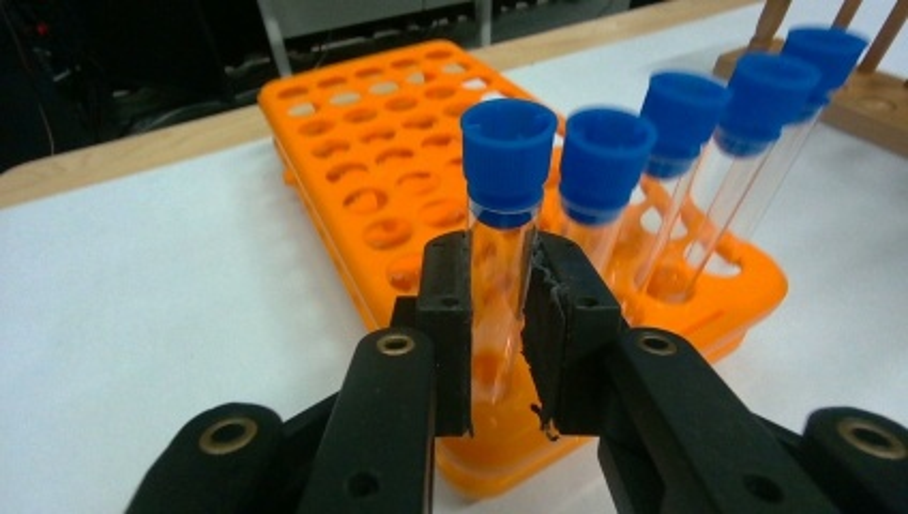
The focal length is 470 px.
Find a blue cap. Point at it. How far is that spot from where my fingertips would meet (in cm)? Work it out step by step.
Where the fingertips would meet: pixel (493, 288), depth: about 11.4 cm
Blue cap: pixel (609, 138), depth: about 7.2 cm
Forward = object depth - fingertip depth = 7.2 - 11.4 = -4.2 cm
Right of the fingertips: about 1.4 cm
Down from the fingertips: about -2.6 cm
Straight-line distance = sqrt(forward^2 + right^2 + down^2) = sqrt((-4.2)^2 + 1.4^2 + (-2.6)^2) = 5.1 cm
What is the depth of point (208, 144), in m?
0.340
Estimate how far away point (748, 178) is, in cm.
11.5
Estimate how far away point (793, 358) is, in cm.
18.1
